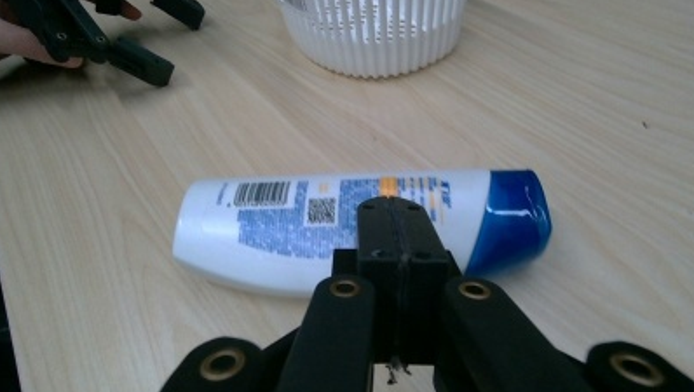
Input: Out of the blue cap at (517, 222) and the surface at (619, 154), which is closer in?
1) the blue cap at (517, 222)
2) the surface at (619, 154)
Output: 1
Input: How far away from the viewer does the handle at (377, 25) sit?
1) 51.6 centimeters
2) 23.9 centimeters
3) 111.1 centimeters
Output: 2
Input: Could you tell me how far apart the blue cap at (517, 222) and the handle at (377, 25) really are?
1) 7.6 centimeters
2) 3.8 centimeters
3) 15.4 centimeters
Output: 3
